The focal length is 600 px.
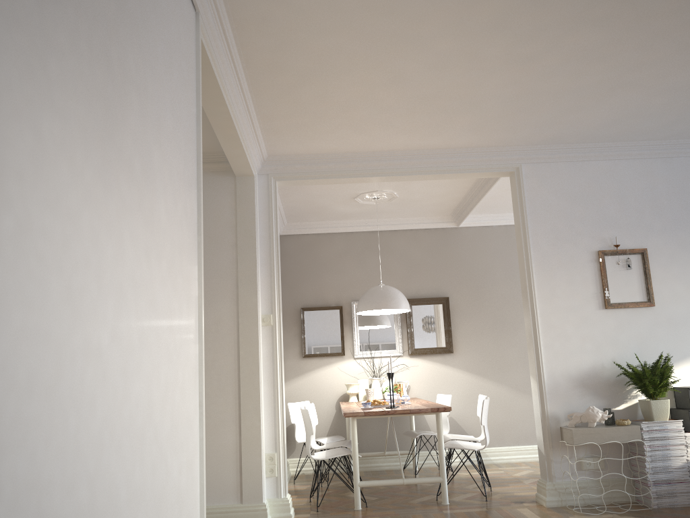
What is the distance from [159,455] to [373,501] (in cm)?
349

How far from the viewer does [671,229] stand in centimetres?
484

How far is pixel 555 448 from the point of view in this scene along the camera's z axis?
452cm

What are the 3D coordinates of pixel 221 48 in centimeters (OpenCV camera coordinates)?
(-63, -112, 305)

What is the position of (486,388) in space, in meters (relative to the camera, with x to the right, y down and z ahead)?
(1.59, 1.35, 6.69)

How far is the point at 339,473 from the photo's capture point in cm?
643

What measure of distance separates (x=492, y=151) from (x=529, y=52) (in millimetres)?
1478

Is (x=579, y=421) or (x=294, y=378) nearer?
(x=579, y=421)

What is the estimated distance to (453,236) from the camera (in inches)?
275

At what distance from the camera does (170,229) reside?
2.06 meters

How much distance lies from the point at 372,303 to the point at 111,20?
14.0 ft

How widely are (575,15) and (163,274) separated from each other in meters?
2.47

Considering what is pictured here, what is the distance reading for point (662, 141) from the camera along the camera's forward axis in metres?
4.88

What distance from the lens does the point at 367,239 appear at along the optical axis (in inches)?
274

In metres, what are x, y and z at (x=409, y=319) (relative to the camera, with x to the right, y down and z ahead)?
(0.73, 0.58, 6.78)

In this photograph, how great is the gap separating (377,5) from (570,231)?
8.95ft

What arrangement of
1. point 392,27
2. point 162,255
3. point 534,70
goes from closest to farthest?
point 162,255
point 392,27
point 534,70

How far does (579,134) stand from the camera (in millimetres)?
4657

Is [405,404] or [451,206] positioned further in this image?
[451,206]

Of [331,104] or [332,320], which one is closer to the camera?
[331,104]

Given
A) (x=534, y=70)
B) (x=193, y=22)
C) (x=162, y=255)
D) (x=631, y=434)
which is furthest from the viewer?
(x=631, y=434)

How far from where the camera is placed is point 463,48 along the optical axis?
3319mm

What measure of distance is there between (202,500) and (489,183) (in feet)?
13.4
